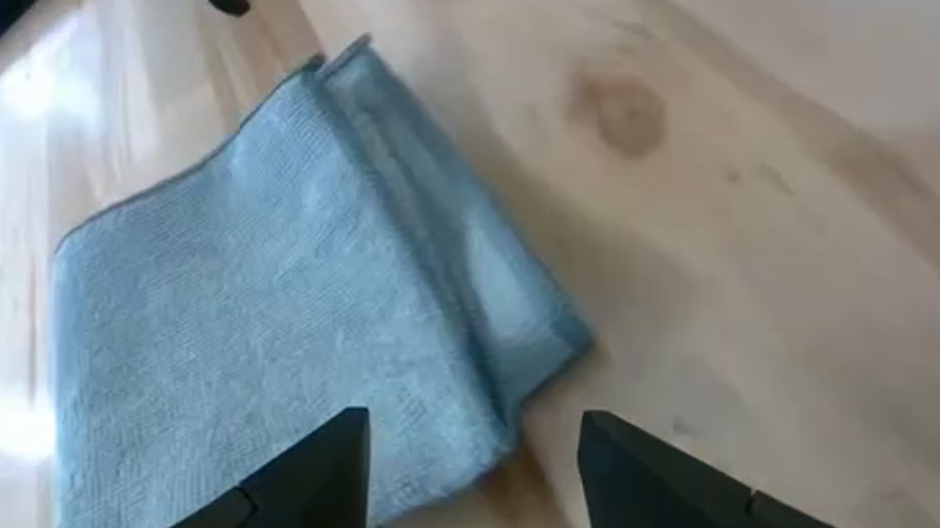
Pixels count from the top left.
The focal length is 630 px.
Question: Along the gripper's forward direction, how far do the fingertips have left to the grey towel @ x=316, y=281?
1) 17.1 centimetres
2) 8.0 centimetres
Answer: 2) 8.0 centimetres

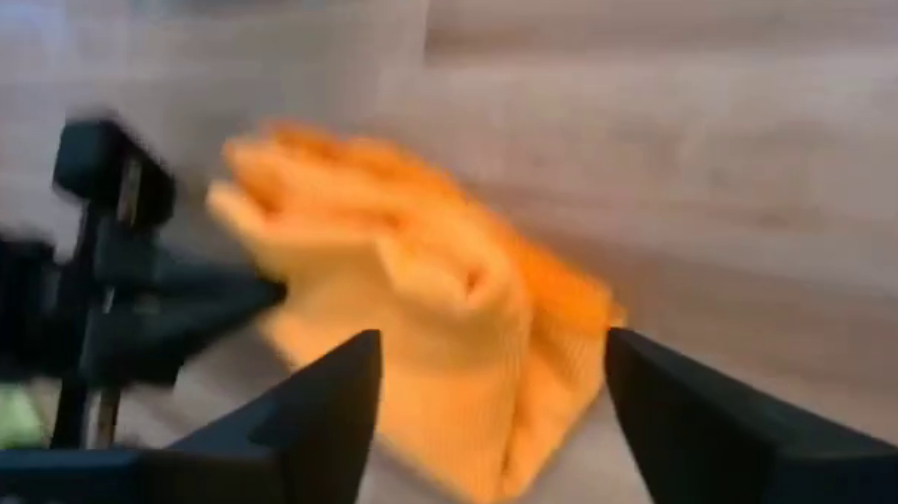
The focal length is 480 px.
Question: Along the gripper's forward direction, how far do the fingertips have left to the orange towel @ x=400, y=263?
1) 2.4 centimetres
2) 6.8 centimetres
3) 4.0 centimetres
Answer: 2) 6.8 centimetres

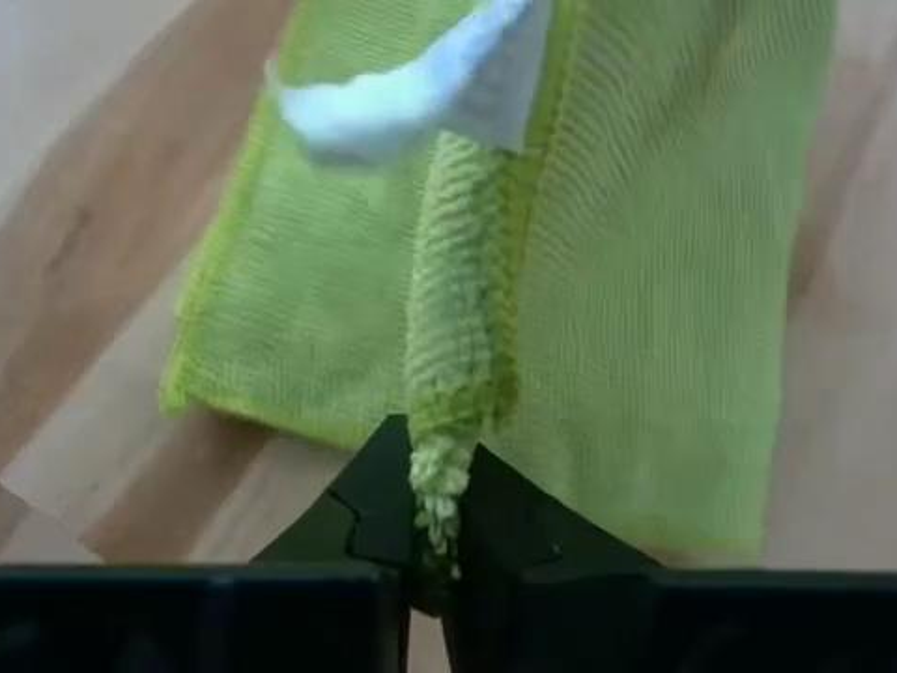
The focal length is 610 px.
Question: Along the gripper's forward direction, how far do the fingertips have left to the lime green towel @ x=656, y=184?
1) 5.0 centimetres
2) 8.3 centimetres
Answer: 1) 5.0 centimetres

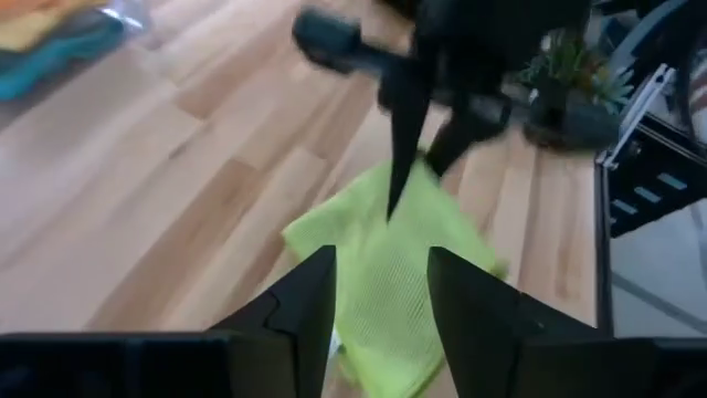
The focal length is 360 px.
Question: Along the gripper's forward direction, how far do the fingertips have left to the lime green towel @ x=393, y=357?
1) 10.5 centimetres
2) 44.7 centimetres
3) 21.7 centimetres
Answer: 1) 10.5 centimetres

